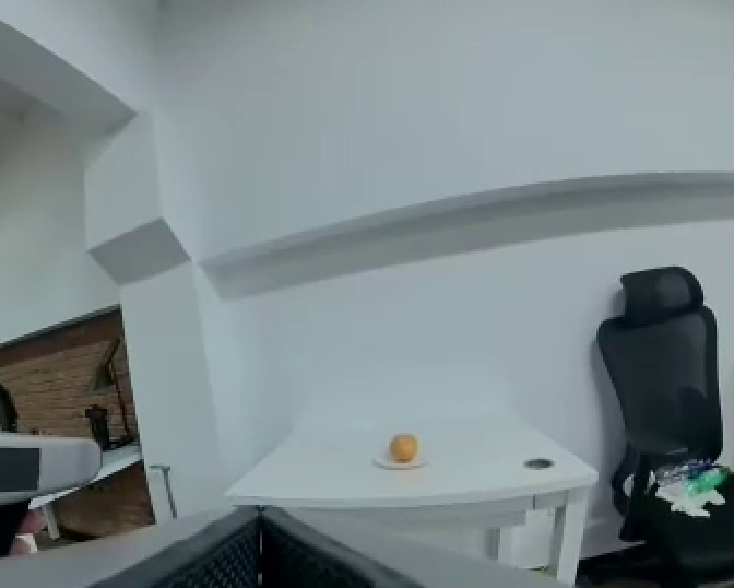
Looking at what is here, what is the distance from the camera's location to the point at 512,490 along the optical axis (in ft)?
1.93

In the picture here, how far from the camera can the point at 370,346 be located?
1.22 meters

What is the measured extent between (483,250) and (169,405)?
51.88 inches

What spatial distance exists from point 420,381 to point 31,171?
2.55 meters

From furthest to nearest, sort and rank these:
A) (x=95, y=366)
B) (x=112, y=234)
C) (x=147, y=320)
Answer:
(x=95, y=366) > (x=147, y=320) > (x=112, y=234)

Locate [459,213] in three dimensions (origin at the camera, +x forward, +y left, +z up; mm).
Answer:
(1254, -345, 297)

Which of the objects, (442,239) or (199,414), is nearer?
(199,414)

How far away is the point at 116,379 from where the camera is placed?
1.21 m

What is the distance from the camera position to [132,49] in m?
1.08

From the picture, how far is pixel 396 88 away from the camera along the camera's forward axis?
1.17 meters

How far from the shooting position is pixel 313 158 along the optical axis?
1.16m

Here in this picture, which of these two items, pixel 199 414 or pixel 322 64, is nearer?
pixel 199 414

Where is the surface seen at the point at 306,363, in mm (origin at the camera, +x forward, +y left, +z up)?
(1232, 224, -267)

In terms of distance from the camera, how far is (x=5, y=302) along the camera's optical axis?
129.1 centimetres

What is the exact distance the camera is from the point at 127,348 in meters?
1.11

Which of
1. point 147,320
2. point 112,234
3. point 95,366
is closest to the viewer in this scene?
point 112,234

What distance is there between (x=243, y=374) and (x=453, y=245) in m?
0.95

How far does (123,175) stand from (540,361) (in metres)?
1.70

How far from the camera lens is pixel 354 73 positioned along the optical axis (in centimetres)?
119.3

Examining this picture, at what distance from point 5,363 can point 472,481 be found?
280.2 centimetres

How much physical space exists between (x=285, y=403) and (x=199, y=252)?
68.4 cm

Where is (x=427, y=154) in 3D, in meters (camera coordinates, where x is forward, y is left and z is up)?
(1.128, -0.213, 0.469)
